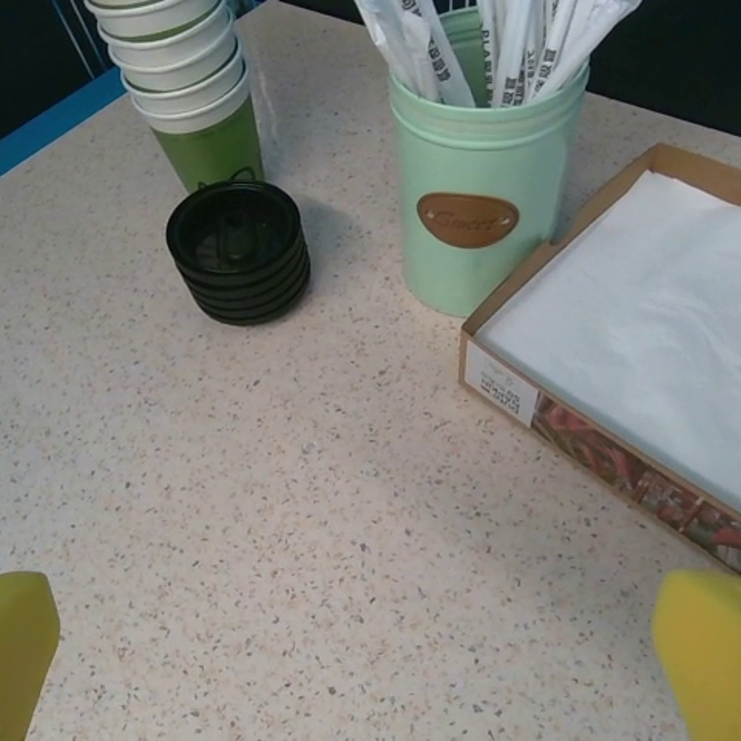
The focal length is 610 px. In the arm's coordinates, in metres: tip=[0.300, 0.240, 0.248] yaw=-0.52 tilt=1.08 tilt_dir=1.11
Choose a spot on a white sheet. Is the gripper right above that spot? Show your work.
White sheet: pixel (683, 324)
Going straight down, the gripper lands at: (411, 738)
Gap right in the image ≈ 0.178 m
Gap up in the image ≈ 0.208 m
Image right, in the arm's axes = (cos(yaw), sin(yaw)) = (cos(-0.52), sin(-0.52)) = (0.868, -0.497)
Image up, in the arm's axes = (-sin(yaw), cos(yaw)) = (0.497, 0.868)
Move = gap right × image right + gap up × image up = 0.178 × (0.868, -0.497) + 0.208 × (0.497, 0.868) = (0.258, 0.092) m
Goal = tip + move = (0.300, 0.240) + (0.258, 0.092) = (0.558, 0.332) m
Distance to move = √(0.258² + 0.092²) = 0.274 m
Lined up (within 0.02 m)? 0.274 ≥ 0.02, so no
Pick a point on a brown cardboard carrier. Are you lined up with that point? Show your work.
Brown cardboard carrier: pixel (740, 544)
Going straight down, the gripper lands at: (411, 738)
Gap right in the image ≈ 0.160 m
Gap up in the image ≈ 0.073 m
Image right, in the arm's axes = (cos(yaw), sin(yaw)) = (cos(-0.52), sin(-0.52)) = (0.868, -0.497)
Image up, in the arm's axes = (-sin(yaw), cos(yaw)) = (0.497, 0.868)
Move = gap right × image right + gap up × image up = 0.160 × (0.868, -0.497) + 0.073 × (0.497, 0.868) = (0.175, -0.016) m
Goal = tip + move = (0.300, 0.240) + (0.175, -0.016) = (0.475, 0.224) m
Distance to move = √(0.175² + (-0.016)²) = 0.176 m
Lined up (within 0.02 m)? 0.176 ≥ 0.02, so no
